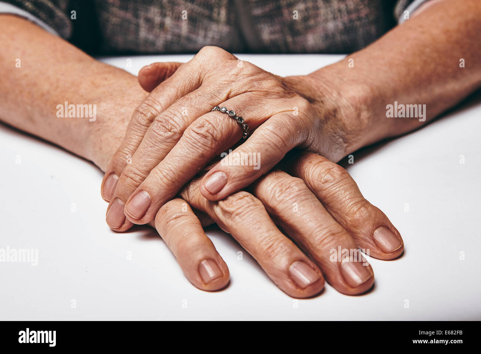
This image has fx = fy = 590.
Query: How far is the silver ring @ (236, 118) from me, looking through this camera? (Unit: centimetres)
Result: 25.3
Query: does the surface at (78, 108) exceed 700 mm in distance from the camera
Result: No.
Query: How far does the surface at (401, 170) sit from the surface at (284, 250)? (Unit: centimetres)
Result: 9.8
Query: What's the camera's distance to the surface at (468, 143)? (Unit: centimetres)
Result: 31.0
